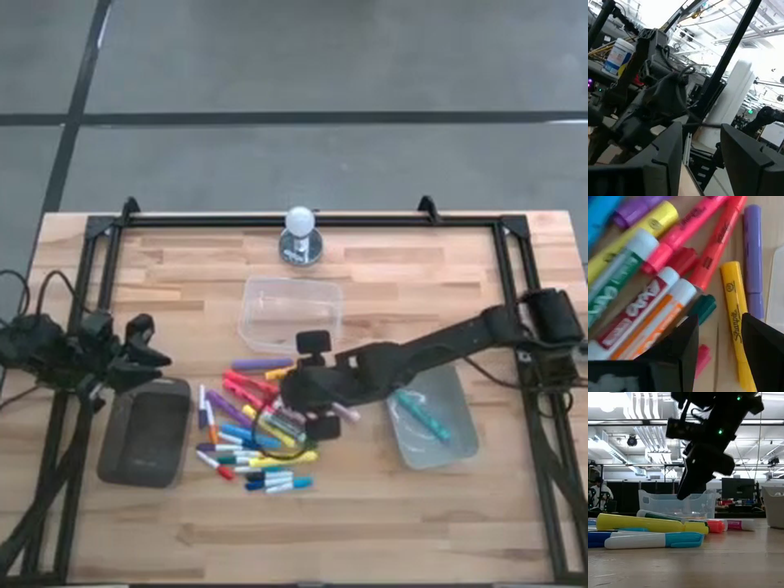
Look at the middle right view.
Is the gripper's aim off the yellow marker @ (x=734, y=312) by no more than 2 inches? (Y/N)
Y
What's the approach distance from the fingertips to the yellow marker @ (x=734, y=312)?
About 53 millimeters
